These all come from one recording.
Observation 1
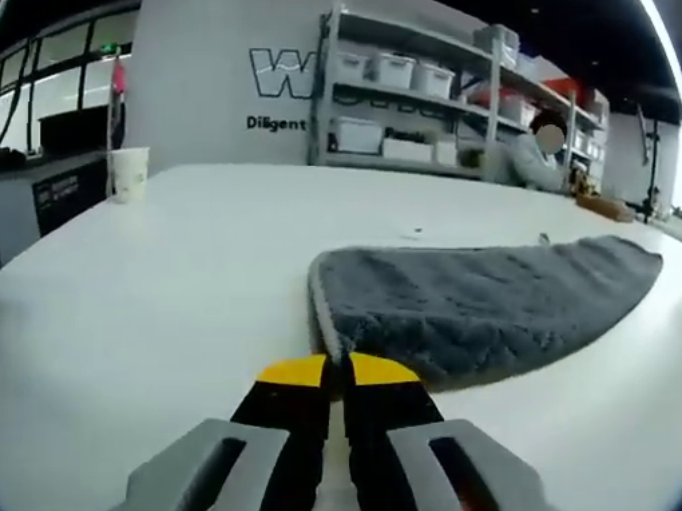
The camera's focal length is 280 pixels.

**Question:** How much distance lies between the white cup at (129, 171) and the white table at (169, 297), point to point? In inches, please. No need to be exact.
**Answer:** 12 inches

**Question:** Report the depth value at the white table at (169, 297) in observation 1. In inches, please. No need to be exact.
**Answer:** 7 inches

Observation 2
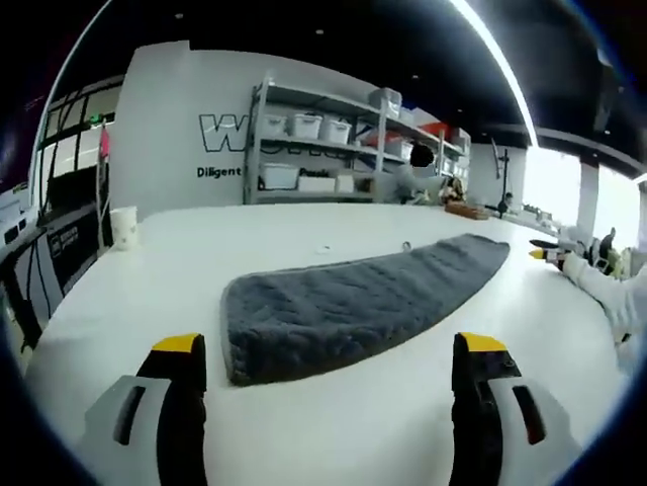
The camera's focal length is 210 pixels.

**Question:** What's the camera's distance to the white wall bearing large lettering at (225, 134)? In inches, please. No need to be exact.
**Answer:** 80 inches

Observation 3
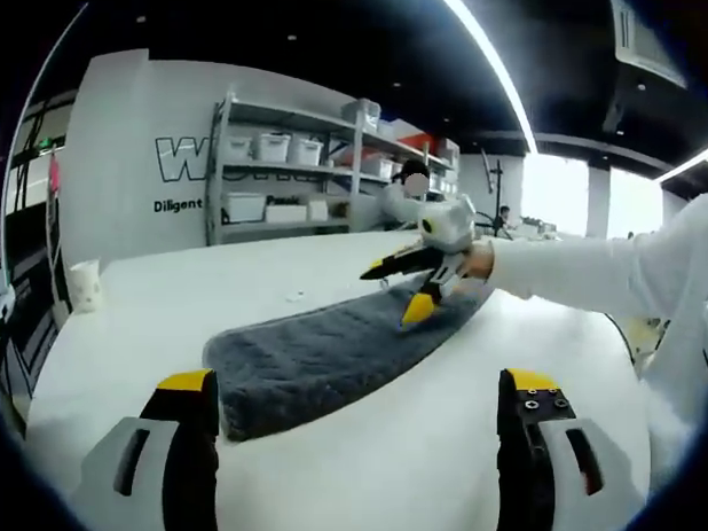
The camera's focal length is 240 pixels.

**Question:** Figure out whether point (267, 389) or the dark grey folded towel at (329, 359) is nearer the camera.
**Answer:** Point (267, 389)

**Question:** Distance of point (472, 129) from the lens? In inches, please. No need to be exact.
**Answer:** 167 inches

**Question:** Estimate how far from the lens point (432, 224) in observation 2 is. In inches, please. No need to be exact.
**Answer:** 30 inches

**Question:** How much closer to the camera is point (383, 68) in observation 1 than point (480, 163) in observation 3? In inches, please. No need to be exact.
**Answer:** 136 inches

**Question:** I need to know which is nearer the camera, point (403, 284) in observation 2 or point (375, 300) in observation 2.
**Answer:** Point (375, 300) in observation 2

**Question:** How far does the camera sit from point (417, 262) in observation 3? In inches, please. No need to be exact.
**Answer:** 15 inches

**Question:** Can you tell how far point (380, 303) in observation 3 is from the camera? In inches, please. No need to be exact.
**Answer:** 16 inches

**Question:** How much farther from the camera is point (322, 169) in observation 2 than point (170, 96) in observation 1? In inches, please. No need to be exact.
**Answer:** 41 inches

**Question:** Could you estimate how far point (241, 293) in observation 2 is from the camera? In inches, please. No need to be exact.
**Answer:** 8 inches

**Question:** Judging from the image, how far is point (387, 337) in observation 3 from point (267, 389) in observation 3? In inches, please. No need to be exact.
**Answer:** 7 inches

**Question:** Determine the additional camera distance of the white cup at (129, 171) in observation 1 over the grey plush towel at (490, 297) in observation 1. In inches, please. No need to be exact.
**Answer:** 6 inches

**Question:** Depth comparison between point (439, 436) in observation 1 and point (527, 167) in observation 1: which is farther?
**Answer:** Point (527, 167) in observation 1

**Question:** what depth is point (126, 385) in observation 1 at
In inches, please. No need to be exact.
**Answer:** 4 inches

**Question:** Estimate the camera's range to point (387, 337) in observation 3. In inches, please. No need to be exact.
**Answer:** 12 inches

